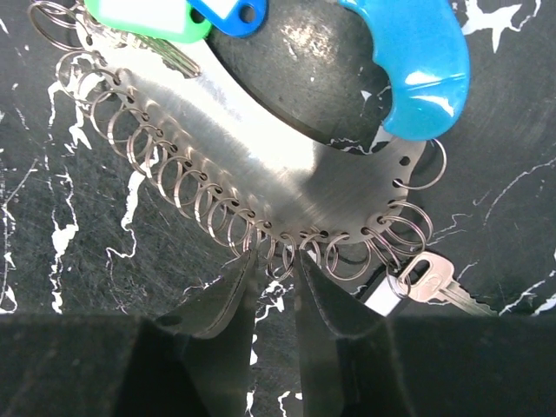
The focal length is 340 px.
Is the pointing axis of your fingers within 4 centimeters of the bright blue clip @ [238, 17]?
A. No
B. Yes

A. No

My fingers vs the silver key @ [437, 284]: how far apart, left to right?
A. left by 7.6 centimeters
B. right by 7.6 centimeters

B. right by 7.6 centimeters

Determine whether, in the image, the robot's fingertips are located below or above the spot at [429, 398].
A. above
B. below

A. above

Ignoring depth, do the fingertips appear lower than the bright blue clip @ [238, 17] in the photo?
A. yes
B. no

A. yes

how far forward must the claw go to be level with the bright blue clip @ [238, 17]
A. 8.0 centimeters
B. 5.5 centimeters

B. 5.5 centimeters

